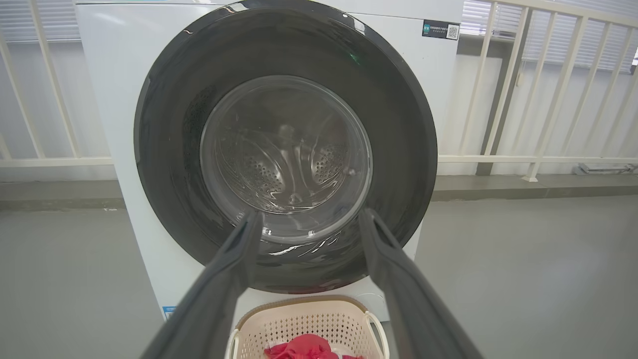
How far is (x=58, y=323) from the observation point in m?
0.65

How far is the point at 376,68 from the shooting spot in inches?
14.42

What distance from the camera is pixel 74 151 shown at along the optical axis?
4.042ft

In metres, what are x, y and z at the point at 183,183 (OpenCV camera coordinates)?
(-0.246, -0.018, 0.435)

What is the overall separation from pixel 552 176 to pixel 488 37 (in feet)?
3.73

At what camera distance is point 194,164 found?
438mm

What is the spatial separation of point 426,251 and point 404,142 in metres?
0.75

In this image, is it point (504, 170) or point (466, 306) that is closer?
point (466, 306)

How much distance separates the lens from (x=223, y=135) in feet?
1.49

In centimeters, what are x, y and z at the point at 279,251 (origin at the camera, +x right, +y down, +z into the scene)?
(-8.1, 11.9, 49.4)

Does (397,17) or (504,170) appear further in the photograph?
(504,170)

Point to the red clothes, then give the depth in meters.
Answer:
(304, 347), 0.450 meters

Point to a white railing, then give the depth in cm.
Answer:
(523, 160), 162.5 cm

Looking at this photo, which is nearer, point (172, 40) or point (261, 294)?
point (172, 40)

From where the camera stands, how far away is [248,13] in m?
0.32

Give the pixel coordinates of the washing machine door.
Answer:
(287, 149)

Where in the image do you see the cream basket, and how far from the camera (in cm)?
[304, 321], 59.8 cm

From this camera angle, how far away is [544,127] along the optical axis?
1.55 meters

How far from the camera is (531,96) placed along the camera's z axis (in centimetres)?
147.3

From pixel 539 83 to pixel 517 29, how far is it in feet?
1.28

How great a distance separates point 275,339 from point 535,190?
1.82 m
